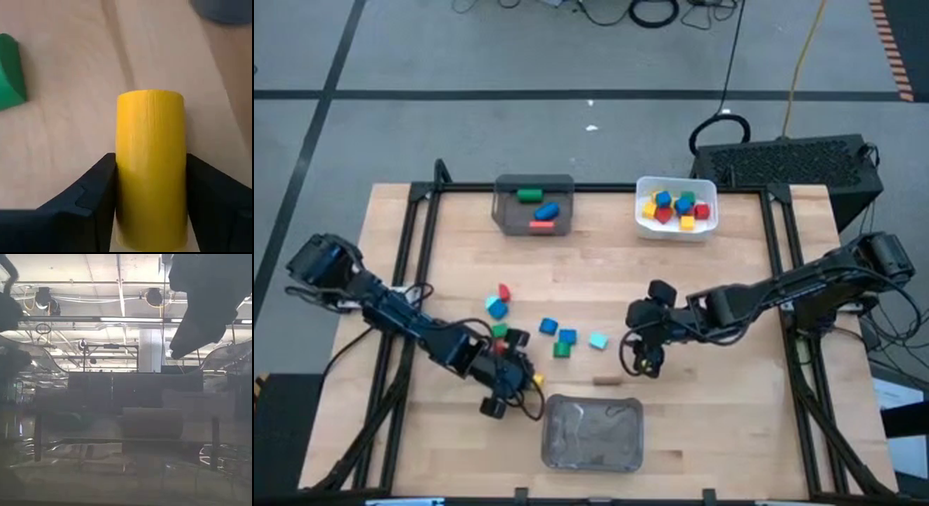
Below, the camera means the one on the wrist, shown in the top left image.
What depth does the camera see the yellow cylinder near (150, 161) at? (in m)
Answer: Its depth is about 0.08 m.
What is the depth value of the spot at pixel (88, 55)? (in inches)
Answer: 5 in from the camera.
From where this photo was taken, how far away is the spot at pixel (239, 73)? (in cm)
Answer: The depth is 11 cm.
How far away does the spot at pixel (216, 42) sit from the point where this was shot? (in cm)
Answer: Close to 12 cm.
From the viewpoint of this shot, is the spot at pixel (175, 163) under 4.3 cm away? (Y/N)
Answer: N.
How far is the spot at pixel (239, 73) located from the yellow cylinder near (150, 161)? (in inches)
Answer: About 3 in.
